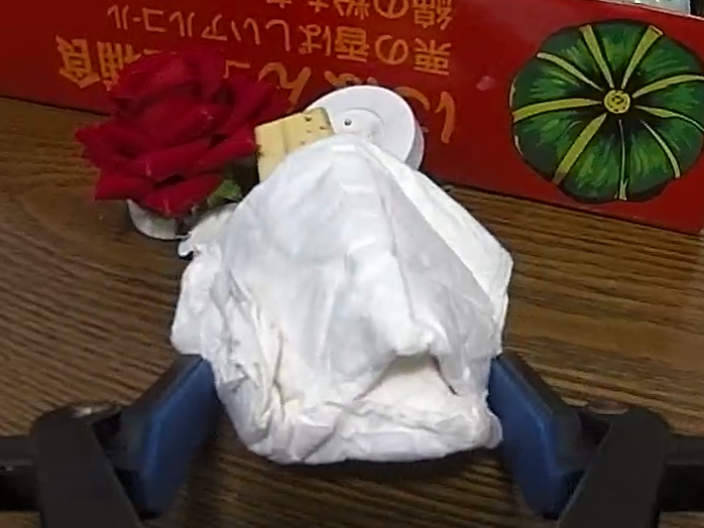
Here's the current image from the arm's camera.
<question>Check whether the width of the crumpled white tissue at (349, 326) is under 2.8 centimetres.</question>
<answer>No.</answer>
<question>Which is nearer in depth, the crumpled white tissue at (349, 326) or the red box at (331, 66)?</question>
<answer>the crumpled white tissue</answer>
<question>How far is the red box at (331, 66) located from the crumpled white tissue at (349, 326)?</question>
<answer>Roughly 12.7 centimetres in a straight line.</answer>
